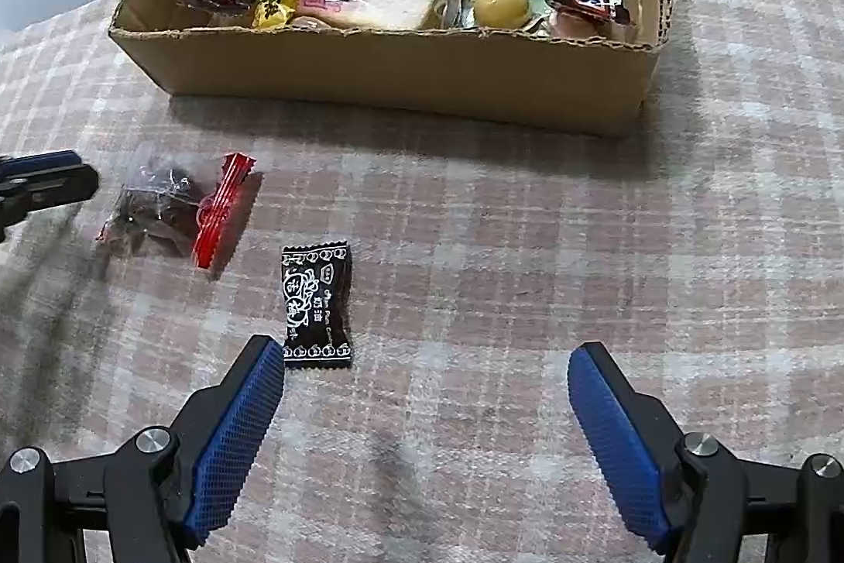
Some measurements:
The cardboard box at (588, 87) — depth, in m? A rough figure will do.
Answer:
0.16 metres
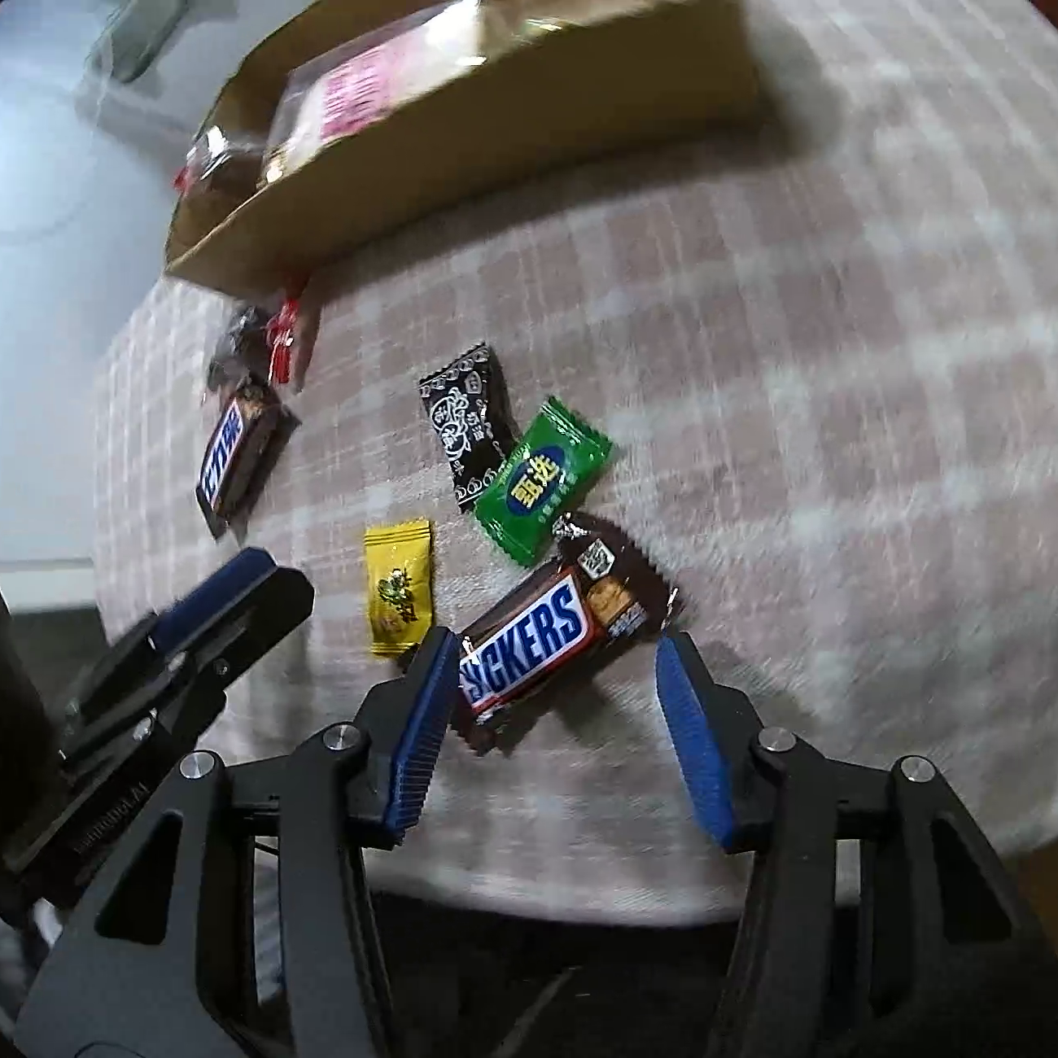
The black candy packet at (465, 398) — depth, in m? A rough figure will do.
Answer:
0.15 metres
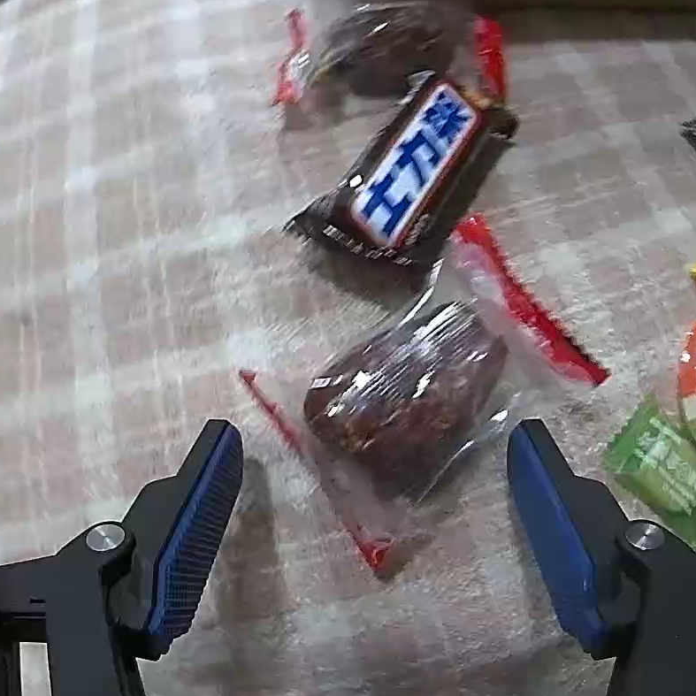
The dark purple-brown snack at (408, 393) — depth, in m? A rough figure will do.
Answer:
0.12 metres
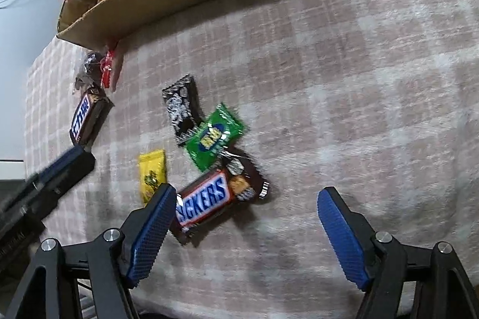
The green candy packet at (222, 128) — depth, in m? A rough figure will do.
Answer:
0.15 metres
